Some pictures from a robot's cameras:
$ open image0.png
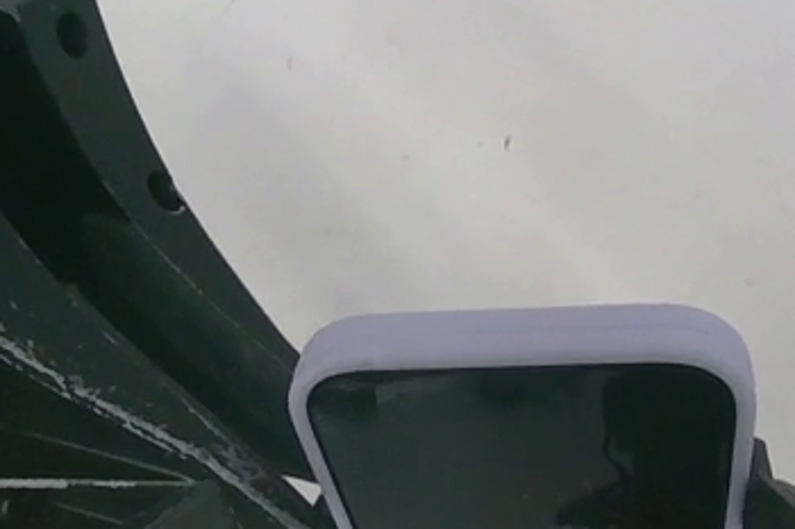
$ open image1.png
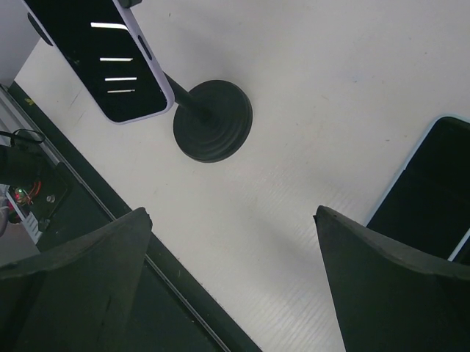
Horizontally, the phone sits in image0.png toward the right.
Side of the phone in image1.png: left.
